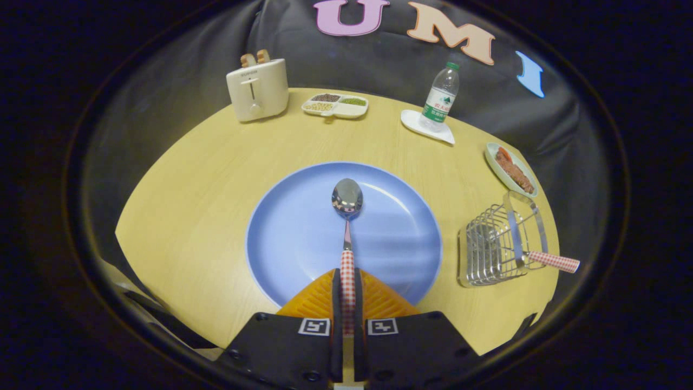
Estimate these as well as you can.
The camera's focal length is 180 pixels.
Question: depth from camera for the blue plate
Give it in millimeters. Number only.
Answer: 192

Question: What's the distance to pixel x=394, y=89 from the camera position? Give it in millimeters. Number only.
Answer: 513

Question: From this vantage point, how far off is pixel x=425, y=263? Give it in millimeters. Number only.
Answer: 171

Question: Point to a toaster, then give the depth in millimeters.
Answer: x=257, y=90, 269 mm

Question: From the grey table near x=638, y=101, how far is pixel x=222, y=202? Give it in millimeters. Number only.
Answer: Not in this picture

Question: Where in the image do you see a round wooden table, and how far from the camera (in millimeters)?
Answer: x=216, y=178, 235 mm

